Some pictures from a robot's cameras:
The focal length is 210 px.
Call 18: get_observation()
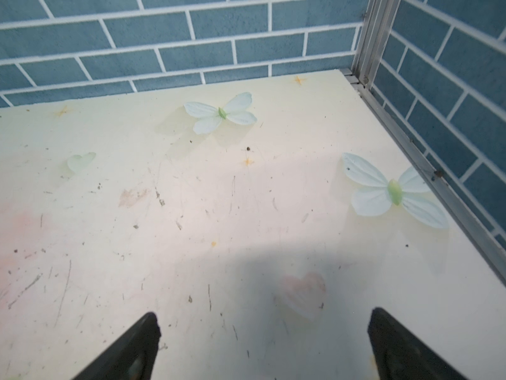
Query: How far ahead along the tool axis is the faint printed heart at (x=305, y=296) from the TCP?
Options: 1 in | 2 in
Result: 2 in
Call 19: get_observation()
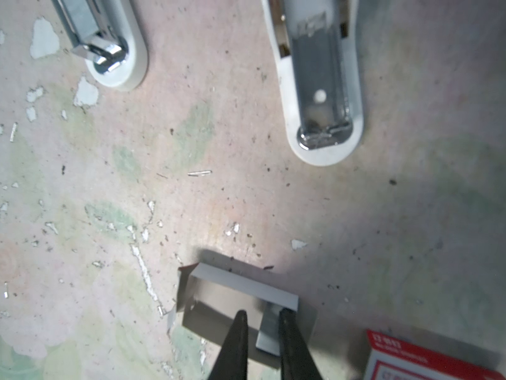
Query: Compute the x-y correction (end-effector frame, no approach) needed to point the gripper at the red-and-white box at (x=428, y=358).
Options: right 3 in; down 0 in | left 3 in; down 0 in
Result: right 3 in; down 0 in
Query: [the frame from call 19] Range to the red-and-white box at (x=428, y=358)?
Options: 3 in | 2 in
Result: 3 in
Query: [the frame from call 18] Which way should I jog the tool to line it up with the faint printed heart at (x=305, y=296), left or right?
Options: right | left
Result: right
